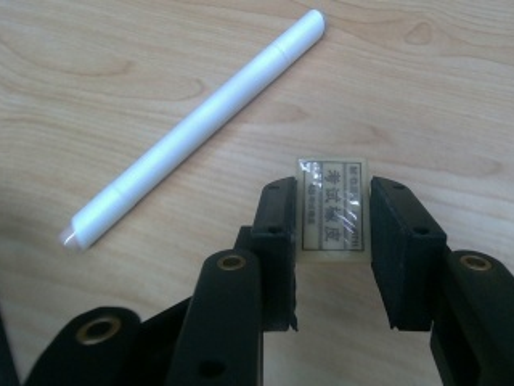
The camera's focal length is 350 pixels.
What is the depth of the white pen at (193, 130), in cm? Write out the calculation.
True span ≈ 1.2 cm
Edge pixels: (184, 120), (204, 142)
Span in the image = √((204 - 184)² + (142 - 120)²) = 30 px
Distance = focal length · true span / span in the image = 350 · 1.2 / 30 = 14.0 cm
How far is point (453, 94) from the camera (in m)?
0.153
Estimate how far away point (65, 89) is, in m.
0.172
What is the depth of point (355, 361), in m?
0.120
